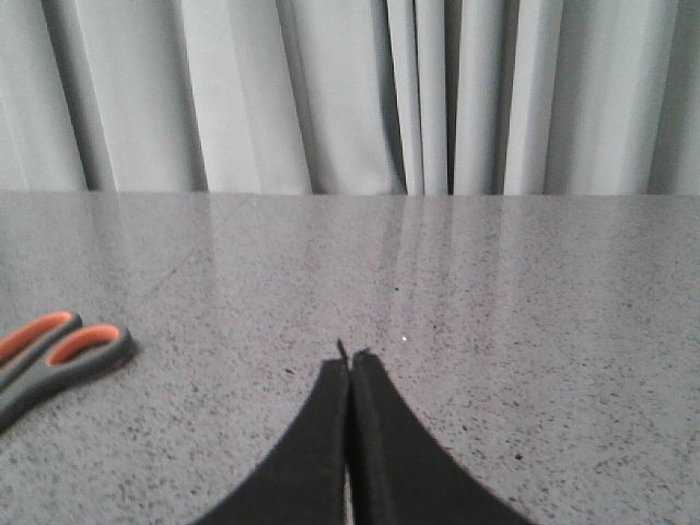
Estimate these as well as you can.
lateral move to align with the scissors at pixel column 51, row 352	Left: 17 centimetres
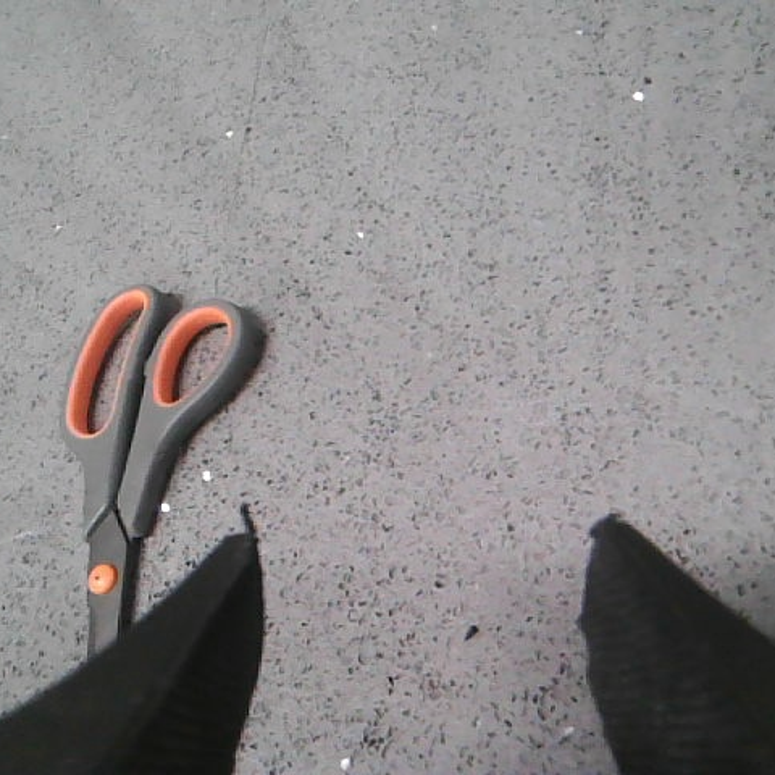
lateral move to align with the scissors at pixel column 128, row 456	Left: 11 centimetres
